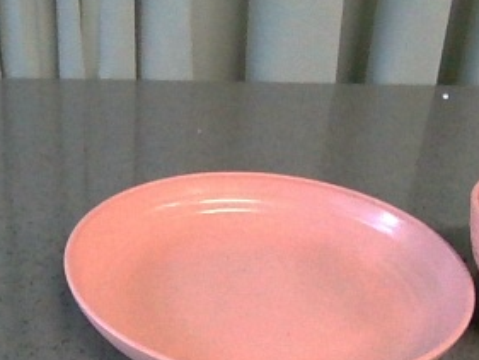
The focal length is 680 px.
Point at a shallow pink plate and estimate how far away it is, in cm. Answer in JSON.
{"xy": [304, 285], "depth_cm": 35.5}
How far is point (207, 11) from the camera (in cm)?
69.9
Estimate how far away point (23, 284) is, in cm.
36.2
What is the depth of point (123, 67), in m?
0.711
